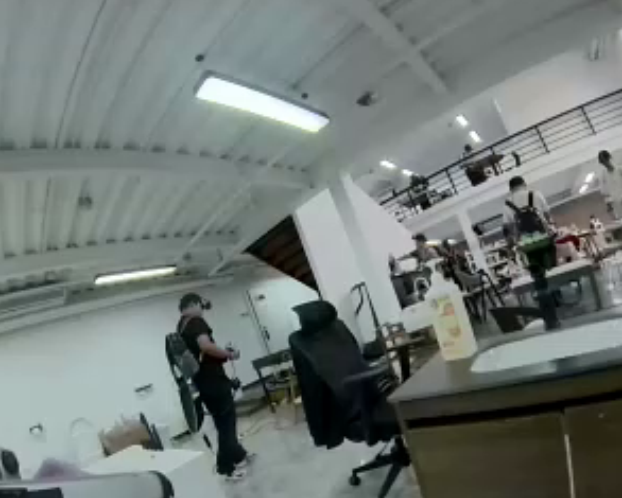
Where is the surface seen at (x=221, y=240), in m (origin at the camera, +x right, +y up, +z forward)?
(-1.432, 0.170, 5.204)

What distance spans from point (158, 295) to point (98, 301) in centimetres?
106.6

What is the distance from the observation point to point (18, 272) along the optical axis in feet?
9.698

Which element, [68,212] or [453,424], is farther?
[68,212]

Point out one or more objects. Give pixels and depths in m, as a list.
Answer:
- dispenser (453, 325): 0.903 m

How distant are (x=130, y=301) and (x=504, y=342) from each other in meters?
5.455

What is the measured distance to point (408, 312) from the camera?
9.375 feet

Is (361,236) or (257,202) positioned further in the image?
(257,202)

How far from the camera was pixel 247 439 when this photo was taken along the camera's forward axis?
11.279 ft

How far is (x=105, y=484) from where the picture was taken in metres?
0.123

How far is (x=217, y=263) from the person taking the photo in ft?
18.084

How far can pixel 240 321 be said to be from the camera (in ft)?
19.768

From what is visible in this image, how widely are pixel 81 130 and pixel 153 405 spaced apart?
4246 millimetres

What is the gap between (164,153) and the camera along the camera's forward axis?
290.6 cm

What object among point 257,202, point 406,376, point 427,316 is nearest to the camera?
point 406,376

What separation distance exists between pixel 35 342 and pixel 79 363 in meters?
0.746

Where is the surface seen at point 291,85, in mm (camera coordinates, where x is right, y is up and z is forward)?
(-157, 1411, 2789)

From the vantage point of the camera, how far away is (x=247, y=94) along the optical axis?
223.0 cm
